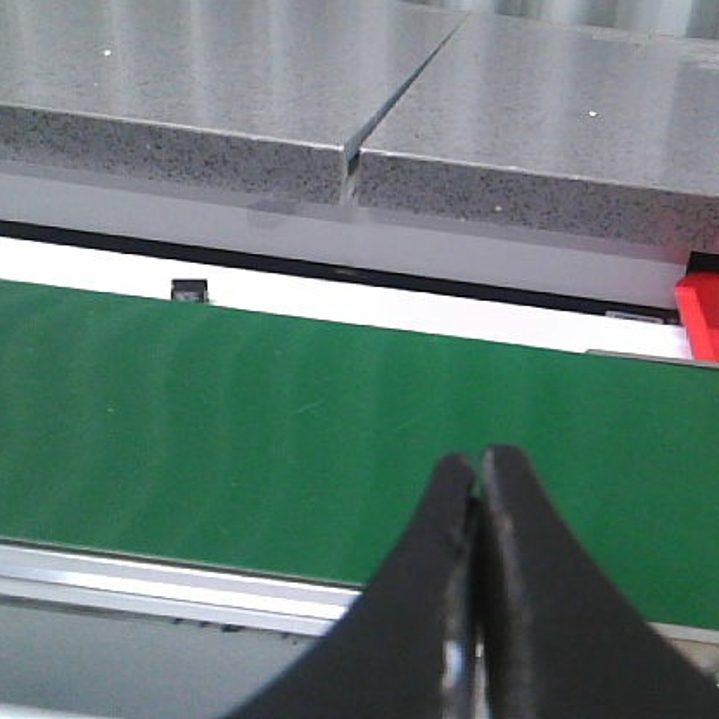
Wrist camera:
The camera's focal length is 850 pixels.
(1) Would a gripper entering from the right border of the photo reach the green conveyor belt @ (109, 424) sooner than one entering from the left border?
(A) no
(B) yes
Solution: A
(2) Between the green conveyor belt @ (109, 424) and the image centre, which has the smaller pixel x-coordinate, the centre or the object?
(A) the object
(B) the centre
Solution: A
